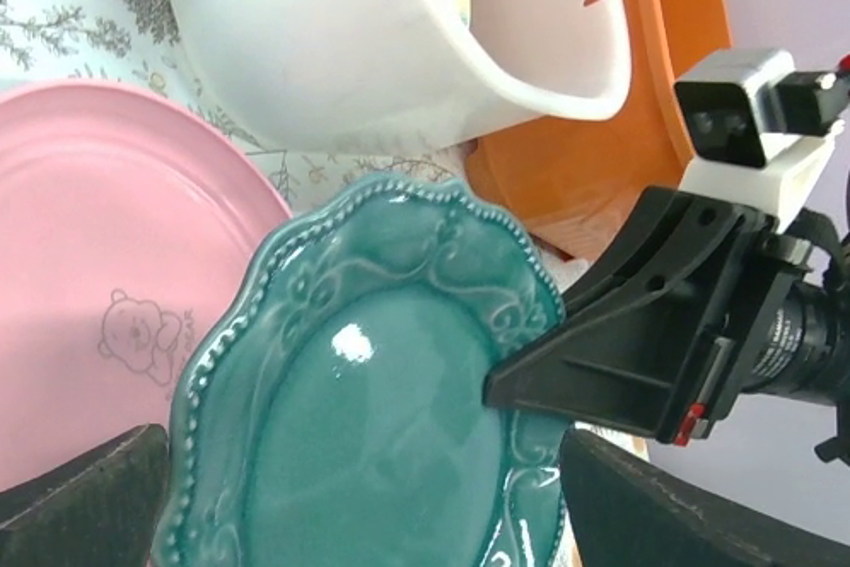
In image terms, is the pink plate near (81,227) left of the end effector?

Yes

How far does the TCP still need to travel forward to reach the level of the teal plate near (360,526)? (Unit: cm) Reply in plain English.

In the pointing direction, the distance still to close between the jaws and the teal plate near (360,526) is 2.1 centimetres.

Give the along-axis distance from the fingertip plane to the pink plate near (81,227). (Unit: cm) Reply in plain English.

The axial distance from the jaws to the pink plate near (81,227) is 12.6 centimetres.

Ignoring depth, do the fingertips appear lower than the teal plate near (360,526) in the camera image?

No.

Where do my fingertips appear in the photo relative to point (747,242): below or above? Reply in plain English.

The fingertips appear below point (747,242) in the photo.

